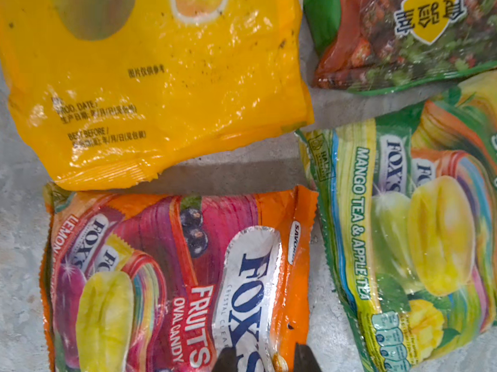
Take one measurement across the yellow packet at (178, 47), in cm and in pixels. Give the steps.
True span: about 12.0 cm
Endpoints: (0, 57), (297, 42)
Apparent span = sqrt((297 - 0)^2 + (57 - 42)^2) = 297 px
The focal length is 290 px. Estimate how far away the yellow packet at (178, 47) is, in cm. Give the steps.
Depth = focal length * true span / apparent span = 290 * 12.0 / 297 = 11.7 cm
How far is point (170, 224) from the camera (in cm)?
12.8
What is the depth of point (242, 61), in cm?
11.7
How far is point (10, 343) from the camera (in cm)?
18.4
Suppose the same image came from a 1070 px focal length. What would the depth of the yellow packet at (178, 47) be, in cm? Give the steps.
Depth = focal length * true span / apparent span = 1070 * 12.0 / 297 = 43.2 cm
